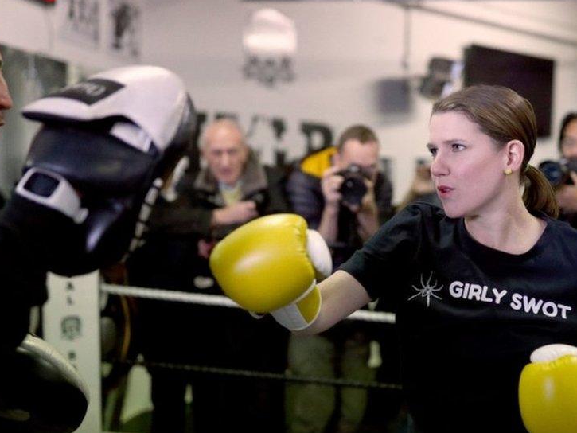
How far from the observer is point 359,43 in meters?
4.95

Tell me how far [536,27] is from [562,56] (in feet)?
1.20

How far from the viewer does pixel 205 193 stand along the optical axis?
2.52 m

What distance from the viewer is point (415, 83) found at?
509 cm

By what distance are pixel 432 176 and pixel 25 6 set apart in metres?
2.37

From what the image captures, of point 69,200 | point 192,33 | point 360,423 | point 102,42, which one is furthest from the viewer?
point 192,33

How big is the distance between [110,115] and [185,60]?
161 inches

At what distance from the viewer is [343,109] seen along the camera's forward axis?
495cm

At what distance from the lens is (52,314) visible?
2.18m

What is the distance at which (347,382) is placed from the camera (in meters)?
2.15

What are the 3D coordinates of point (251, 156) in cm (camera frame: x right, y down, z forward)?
(-14, -23, 265)

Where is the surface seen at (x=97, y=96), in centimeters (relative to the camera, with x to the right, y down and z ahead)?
(-22, -14, 80)

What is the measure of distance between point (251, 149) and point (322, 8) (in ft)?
8.14

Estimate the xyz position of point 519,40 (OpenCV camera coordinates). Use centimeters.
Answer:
(180, -137, 549)

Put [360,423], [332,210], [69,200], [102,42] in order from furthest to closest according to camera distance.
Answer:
[102,42], [360,423], [332,210], [69,200]

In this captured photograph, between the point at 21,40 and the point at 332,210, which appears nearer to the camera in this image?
the point at 332,210

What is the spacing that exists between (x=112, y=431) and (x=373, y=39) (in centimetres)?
338

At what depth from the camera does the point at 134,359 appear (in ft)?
8.31

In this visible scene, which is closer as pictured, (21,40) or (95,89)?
(95,89)

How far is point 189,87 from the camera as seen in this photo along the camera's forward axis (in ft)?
15.5

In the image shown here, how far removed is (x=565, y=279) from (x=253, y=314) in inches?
21.6

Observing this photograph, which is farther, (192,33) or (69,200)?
(192,33)

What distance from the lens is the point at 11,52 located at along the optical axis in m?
2.71
